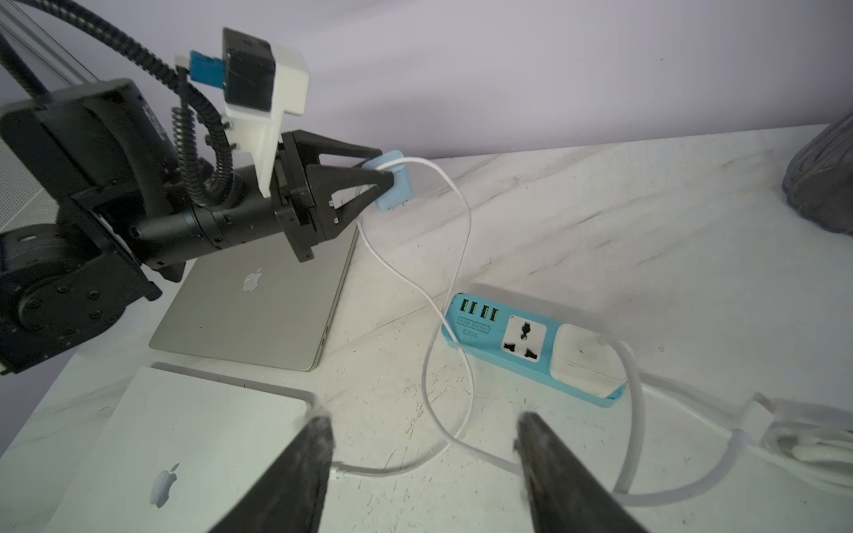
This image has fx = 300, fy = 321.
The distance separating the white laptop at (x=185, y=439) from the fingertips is 41 cm.
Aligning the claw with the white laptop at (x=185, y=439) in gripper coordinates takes 29 cm left and 25 cm down.
